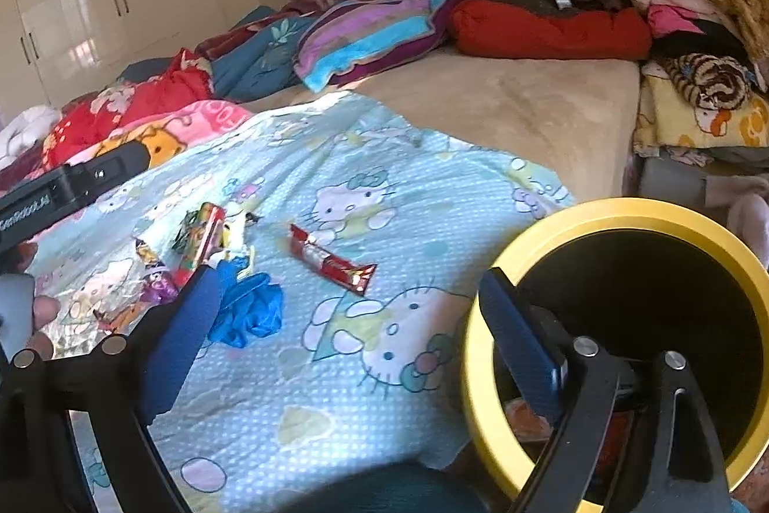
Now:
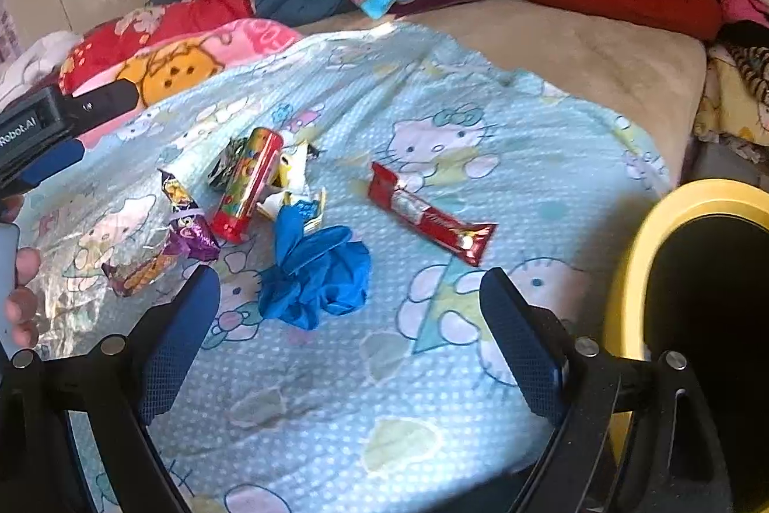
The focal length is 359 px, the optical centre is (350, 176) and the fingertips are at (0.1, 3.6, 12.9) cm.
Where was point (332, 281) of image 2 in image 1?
[253, 311]
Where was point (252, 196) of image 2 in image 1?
[203, 255]
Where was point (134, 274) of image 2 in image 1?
[118, 316]
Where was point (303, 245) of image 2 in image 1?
[236, 288]
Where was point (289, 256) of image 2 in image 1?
[226, 296]
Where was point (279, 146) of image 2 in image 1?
[221, 216]
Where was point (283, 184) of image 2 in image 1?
[225, 245]
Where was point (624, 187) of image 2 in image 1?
[510, 221]
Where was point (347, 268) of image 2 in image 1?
[264, 302]
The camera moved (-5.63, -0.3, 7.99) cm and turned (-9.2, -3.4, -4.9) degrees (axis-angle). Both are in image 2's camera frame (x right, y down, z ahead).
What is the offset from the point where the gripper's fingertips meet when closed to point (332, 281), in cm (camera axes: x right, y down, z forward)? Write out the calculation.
Same point in image 1: (253, 311)
Lens distortion: too large to triangulate
Depth ≈ 19.5 cm
Right of the camera ≈ -1.0 cm
Down from the camera ≈ 5.9 cm
From the fingertips = (right, down, depth) - fingertips = (-1.0, 5.9, 19.5) - (0.1, 3.6, 12.9) = (-1.1, 2.3, 6.6) cm
Between the fingers? no
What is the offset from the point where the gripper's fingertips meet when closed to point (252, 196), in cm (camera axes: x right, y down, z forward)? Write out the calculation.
Same point in image 1: (203, 255)
Lens distortion: too large to triangulate
Depth ≈ 27.0 cm
Right of the camera ≈ -7.6 cm
Down from the camera ≈ 1.6 cm
From the fingertips = (right, down, depth) - fingertips = (-7.6, 1.6, 27.0) - (0.1, 3.6, 12.9) = (-7.7, -2.0, 14.1) cm
Between the fingers? no
